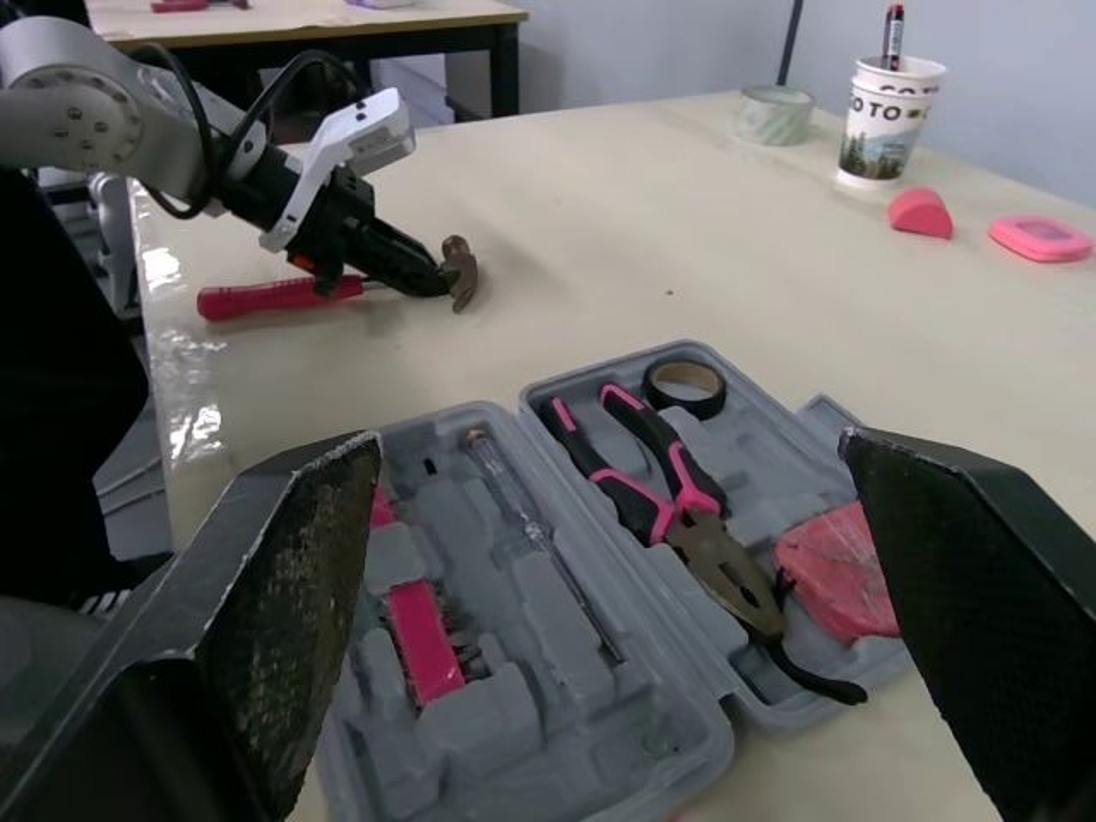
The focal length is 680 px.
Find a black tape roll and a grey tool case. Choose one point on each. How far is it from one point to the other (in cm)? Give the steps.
Black tape roll: pixel (679, 372), depth ≈ 35.7 cm
Grey tool case: pixel (553, 735), depth ≈ 22.0 cm
Gap in the image plane ≈ 14.4 cm
Depth gap = 35.7 − 22.0 = 13.7 cm
Distance = √(gap in the image plane² + depth gap²) = √(14.4² + 13.7²) = 19.9 cm
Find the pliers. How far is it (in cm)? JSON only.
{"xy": [687, 523], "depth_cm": 28.2}
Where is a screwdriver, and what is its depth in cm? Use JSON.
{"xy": [507, 488], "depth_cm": 29.8}
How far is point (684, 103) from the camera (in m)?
0.832
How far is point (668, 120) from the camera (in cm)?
77.5
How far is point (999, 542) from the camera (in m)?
0.067
